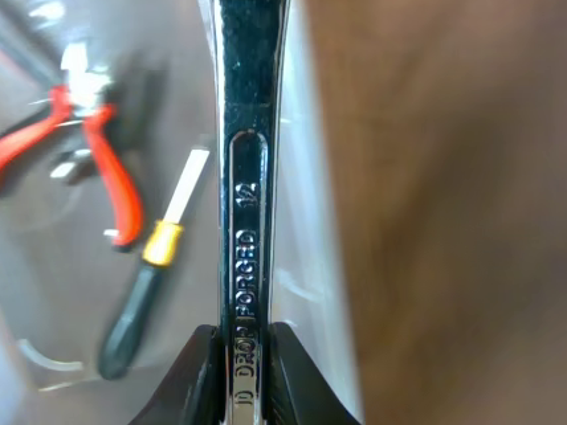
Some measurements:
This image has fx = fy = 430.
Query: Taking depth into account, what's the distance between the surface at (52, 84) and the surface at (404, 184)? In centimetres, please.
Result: 20.3 centimetres.
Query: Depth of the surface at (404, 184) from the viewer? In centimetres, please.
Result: 26.6 centimetres.
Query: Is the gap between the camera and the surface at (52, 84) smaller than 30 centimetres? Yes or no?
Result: Yes.
